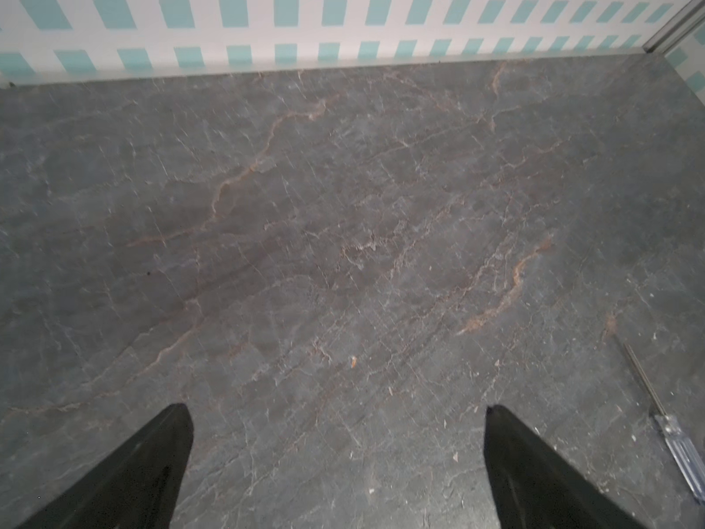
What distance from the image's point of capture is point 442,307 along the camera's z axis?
302 millimetres

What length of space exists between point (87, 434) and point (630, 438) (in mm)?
468

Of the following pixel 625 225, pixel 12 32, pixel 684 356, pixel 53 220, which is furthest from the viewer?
pixel 625 225

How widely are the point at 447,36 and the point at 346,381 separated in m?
0.473

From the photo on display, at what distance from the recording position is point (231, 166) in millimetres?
298

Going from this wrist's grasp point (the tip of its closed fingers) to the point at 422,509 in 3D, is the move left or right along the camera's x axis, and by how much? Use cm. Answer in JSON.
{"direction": "right", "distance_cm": 6.1}

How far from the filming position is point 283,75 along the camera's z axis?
1.156 ft

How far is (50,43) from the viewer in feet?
0.937

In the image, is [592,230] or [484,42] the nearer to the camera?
[592,230]

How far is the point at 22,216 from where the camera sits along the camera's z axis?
23.8 cm

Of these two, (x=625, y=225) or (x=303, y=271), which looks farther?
(x=625, y=225)

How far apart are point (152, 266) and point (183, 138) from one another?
0.133 metres

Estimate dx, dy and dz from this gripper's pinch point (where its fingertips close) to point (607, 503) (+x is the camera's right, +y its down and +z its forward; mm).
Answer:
(58, -3, -31)

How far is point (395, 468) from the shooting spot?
246 mm

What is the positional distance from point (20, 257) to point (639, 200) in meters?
0.693

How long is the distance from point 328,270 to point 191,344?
133 mm

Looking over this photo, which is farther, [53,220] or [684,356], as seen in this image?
[684,356]

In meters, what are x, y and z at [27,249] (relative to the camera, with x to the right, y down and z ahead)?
(-0.274, -0.012, 0.231)

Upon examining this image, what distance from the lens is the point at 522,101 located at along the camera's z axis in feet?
1.433

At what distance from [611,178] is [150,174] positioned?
571 millimetres

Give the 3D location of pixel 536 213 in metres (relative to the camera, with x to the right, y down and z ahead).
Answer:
(0.221, -0.059, 0.372)

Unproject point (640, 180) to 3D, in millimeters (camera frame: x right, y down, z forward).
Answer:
(400, -110, 437)

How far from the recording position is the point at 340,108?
35.6 centimetres

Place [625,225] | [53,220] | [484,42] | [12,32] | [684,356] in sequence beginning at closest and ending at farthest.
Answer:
[53,220] < [12,32] < [684,356] < [625,225] < [484,42]

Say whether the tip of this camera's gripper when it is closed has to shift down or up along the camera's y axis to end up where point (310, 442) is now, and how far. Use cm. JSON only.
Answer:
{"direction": "down", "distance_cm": 8.4}

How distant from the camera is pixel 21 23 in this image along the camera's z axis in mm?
264

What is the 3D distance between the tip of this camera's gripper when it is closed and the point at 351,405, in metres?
0.170
